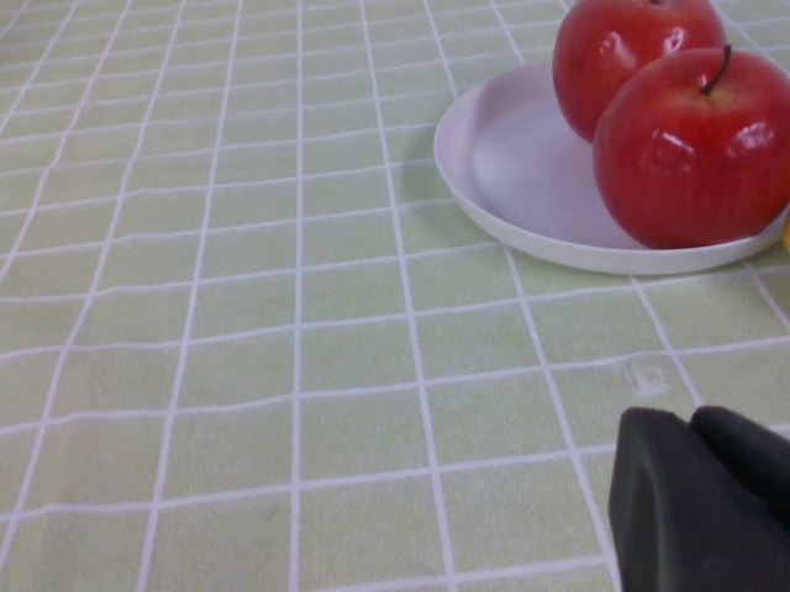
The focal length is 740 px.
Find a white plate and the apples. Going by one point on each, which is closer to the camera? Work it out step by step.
White plate: pixel (506, 162), depth ≈ 39.4 cm
Apples: pixel (691, 148), depth ≈ 27.9 cm
Comparison: 27.9 < 39.4
Answer: apples
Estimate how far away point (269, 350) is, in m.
0.312
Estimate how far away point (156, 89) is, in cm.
51.7
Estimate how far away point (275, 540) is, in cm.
24.6
